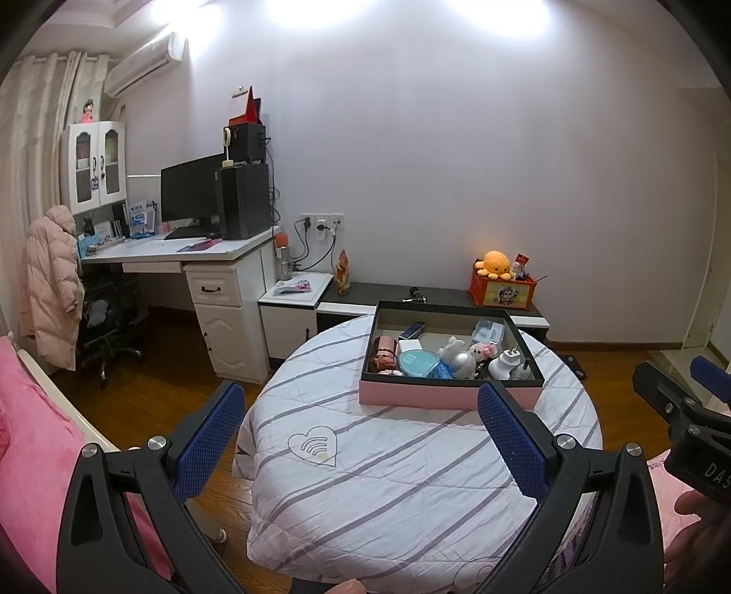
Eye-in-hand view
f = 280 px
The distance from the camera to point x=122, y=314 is 1.32m.
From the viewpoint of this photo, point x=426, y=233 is 1.47m away.
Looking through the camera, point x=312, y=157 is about 1.38m away.
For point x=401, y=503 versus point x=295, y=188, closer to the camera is point x=401, y=503.
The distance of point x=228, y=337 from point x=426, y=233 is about 1.16m.
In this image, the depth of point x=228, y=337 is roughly 1.28m.
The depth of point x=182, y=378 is 1.38m.
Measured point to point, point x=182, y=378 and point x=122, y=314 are 0.60m apart.
